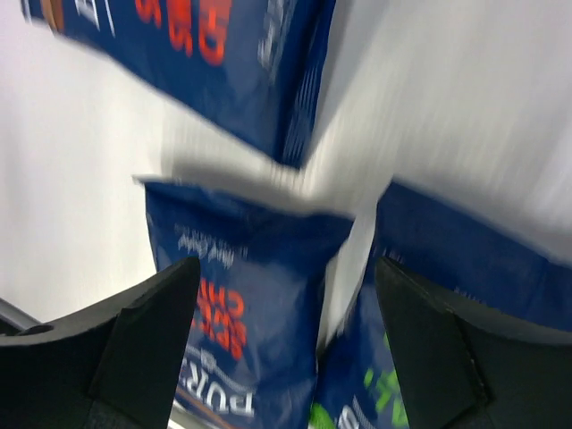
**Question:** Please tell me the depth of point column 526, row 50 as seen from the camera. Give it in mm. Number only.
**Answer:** 139

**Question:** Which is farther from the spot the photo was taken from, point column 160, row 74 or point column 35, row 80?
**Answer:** point column 35, row 80

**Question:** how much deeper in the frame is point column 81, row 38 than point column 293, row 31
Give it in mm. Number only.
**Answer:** 48

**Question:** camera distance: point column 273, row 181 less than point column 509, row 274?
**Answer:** no

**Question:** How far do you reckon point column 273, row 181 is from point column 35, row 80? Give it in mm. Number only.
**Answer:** 200

